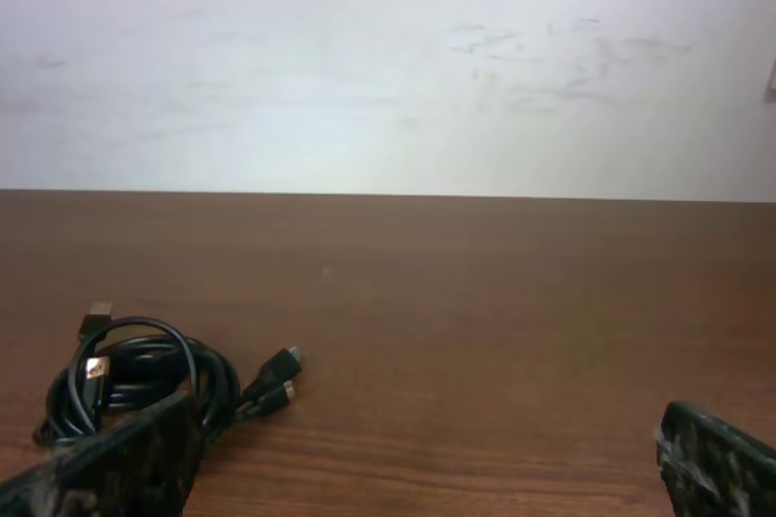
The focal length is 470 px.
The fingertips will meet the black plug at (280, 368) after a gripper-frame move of 11.0 cm to the left, 13.7 cm down and 19.4 cm forward.
